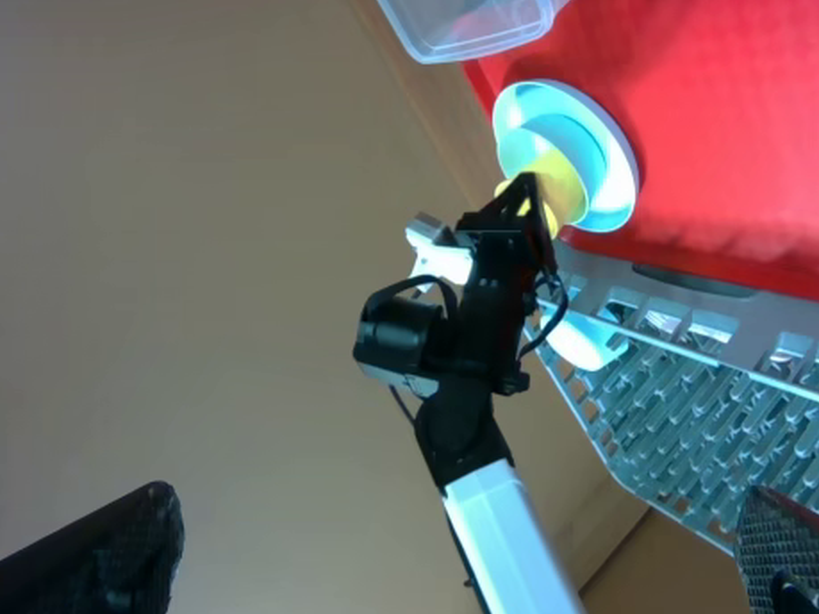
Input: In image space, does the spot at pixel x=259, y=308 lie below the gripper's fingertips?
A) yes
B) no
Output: B)
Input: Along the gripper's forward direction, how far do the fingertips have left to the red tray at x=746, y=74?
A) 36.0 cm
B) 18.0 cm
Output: A)
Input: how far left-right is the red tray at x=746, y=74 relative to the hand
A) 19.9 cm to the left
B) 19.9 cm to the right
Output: B)
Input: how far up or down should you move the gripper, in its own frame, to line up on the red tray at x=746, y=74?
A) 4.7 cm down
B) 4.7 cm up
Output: B)
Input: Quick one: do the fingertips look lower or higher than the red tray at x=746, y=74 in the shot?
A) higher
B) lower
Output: B)
